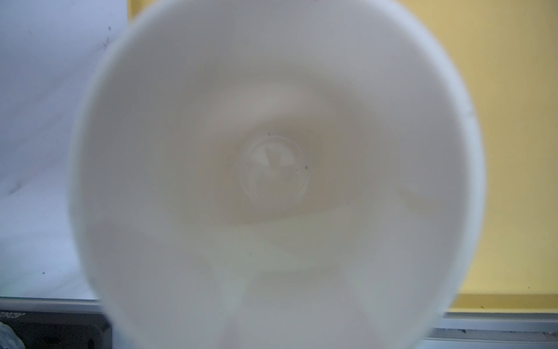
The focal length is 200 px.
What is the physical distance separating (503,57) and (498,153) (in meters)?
0.07

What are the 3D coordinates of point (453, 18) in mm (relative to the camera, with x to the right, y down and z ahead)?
(139, -111, 154)

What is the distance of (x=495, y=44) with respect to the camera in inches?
6.04

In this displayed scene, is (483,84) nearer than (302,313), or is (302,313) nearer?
(302,313)

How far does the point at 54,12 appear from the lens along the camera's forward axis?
0.553 ft

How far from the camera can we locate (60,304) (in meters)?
0.18

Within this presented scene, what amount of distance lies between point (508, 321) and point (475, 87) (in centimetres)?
18.6

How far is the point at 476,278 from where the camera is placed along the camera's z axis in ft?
0.53

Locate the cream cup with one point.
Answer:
[272,90]

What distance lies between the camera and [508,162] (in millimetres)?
157

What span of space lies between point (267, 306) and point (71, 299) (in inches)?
8.69

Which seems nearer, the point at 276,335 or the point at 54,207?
the point at 276,335

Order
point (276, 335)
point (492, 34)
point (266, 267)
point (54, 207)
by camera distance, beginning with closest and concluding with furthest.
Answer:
point (276, 335)
point (266, 267)
point (492, 34)
point (54, 207)

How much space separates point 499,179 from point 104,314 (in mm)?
357

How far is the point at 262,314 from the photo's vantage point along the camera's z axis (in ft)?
0.22

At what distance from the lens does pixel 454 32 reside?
0.15 metres

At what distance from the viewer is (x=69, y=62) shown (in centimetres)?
17.0

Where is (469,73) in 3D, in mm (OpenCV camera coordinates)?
(154, -71, 155)
